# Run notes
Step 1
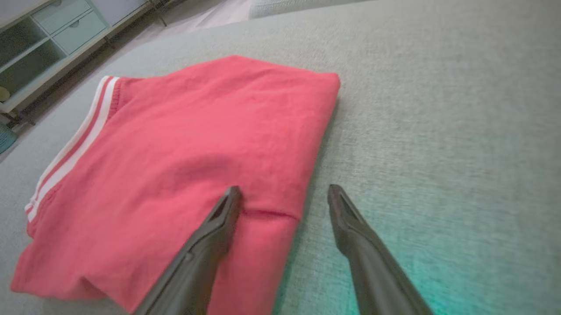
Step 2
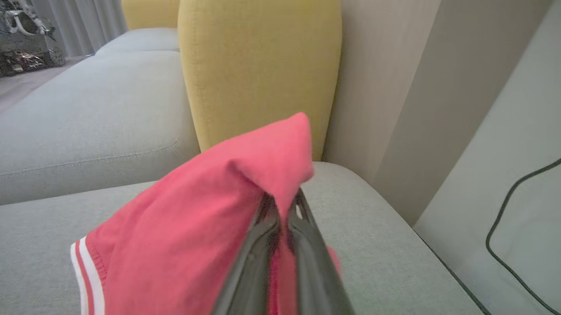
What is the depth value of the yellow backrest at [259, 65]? About 14.8 inches
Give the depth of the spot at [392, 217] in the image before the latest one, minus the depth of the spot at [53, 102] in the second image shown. -19.1 inches
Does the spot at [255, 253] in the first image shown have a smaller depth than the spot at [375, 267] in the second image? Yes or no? Yes
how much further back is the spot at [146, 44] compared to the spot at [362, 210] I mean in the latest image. About 41.9 inches
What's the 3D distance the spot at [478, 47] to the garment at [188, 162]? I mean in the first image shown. About 8.2 inches
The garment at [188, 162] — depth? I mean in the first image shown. About 4.4 inches
